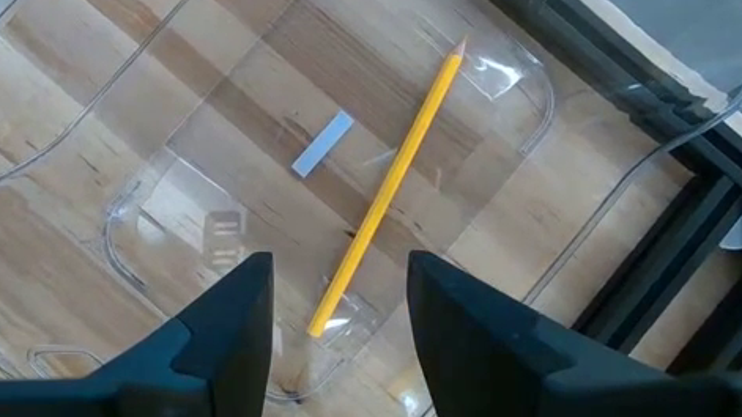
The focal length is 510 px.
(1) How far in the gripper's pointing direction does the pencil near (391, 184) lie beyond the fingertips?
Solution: about 15.8 cm
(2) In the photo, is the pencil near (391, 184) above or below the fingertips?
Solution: above
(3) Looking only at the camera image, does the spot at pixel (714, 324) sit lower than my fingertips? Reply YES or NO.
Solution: YES
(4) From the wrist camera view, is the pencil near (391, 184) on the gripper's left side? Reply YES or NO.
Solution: NO
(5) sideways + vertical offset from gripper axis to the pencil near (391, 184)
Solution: 3.8 cm right / 3.9 cm down
